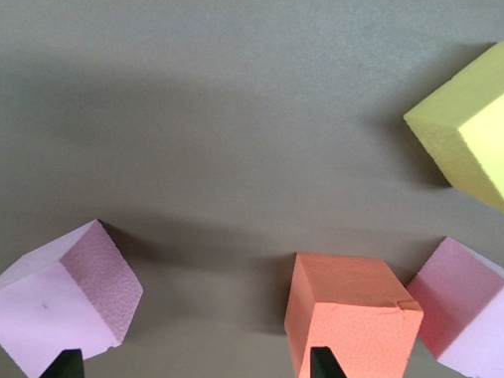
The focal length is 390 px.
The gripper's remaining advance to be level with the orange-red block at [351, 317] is 1.6 in.
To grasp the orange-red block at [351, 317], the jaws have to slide right.
